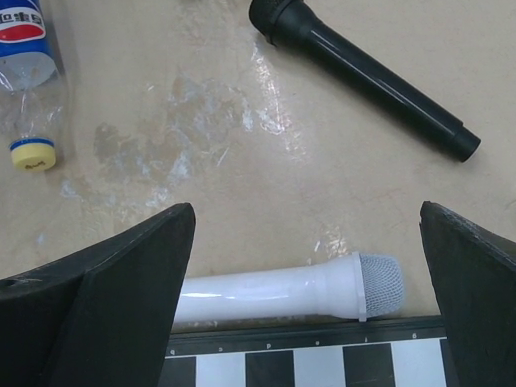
Sliding a ruler held flat across the picture from its bottom edge upward, which of the black microphone or the yellow cap at (36, 156) does the ruler reach first?
Answer: the yellow cap
Does hugging the right side of the frame give more or less clearance from the yellow cap at (36, 156) than hugging the left side?
Answer: more
A tool is carried from the yellow cap at (36, 156) straight over to the black microphone. Does it head right or left in the picture?
Answer: right
Which of the bottle at (23, 84) or the black microphone could be slid left, as the camera sees it, without getting any closer to the other?
Answer: the bottle
If the photo is cropped starting at the lower edge, would the yellow cap at (36, 156) be removed before the black microphone?
Answer: yes
Which side edge, right or left, would the bottle at (23, 84) leave the frame through if it took the shortest horizontal path out?
Answer: left
